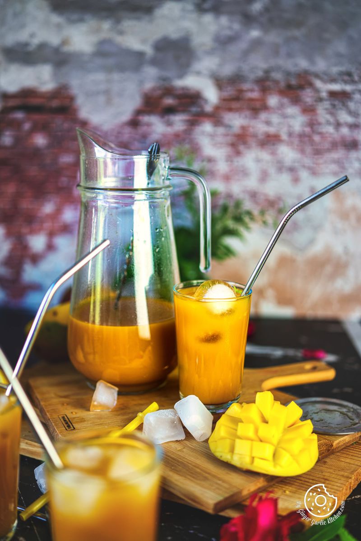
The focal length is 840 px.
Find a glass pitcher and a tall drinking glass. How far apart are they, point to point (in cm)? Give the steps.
Glass pitcher: pixel (128, 265), depth ≈ 80.8 cm
Tall drinking glass: pixel (211, 344), depth ≈ 77.5 cm
Offset in the image plane ≈ 10.7 cm
Depth offset = 80.8 − 77.5 = 3.3 cm
Total distance = √(offset in the image plane² + depth offset²) = √(10.7² + 3.3²) = 11.2 cm
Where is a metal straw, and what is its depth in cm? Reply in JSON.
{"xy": [45, 306], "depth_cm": 68.9}
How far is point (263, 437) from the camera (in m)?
0.683
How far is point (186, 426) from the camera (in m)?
0.735
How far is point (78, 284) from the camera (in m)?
0.837
